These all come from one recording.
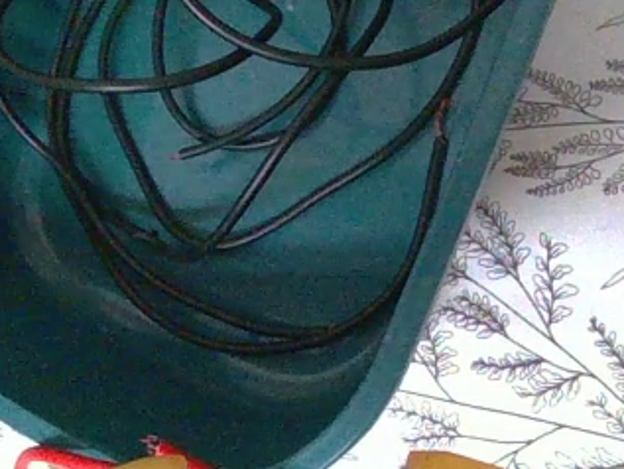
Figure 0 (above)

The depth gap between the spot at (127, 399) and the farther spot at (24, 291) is 4.4 cm.
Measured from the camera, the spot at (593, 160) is 19.5 cm away.
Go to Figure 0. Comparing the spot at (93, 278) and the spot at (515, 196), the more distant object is the spot at (93, 278).
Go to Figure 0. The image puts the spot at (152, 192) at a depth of 23.2 cm.
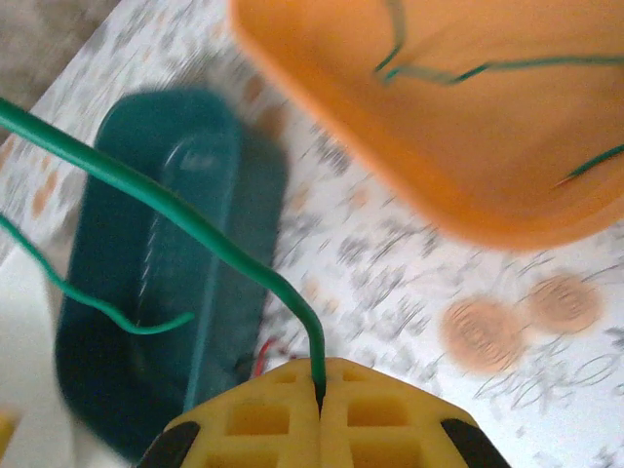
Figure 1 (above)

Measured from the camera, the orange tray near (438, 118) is 21.3 cm away.
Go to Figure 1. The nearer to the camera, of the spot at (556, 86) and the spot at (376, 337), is the spot at (556, 86).
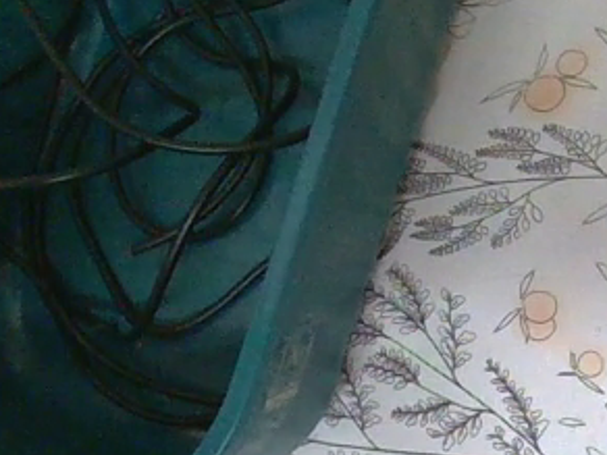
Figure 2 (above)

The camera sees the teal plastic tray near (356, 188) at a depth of 20.0 cm.
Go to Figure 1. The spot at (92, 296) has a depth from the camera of 30.4 cm.
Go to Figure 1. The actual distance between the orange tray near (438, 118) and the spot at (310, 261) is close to 11.8 cm.
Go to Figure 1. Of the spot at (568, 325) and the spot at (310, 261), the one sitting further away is the spot at (310, 261).
